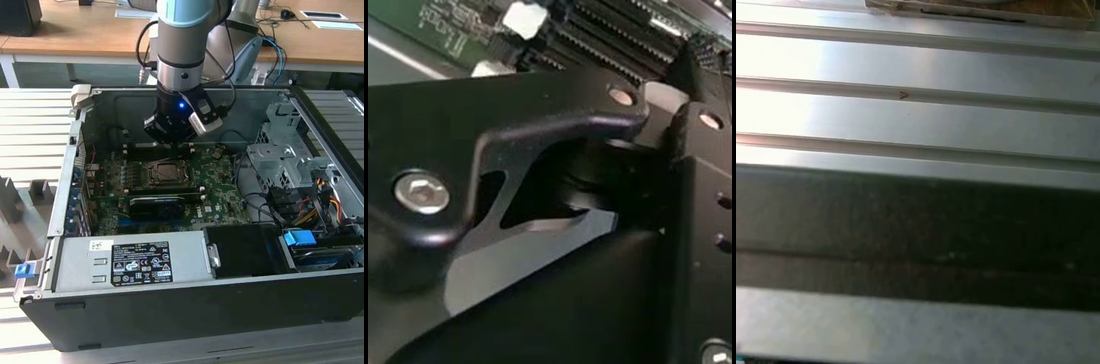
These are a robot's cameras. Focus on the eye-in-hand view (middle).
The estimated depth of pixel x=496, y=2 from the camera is 6 in.
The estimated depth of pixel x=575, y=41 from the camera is 6 in.
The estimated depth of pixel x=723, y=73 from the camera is 6 in.
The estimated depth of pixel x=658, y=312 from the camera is 3 in.
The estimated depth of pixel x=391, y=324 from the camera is 3 in.
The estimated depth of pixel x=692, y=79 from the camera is 5 in.
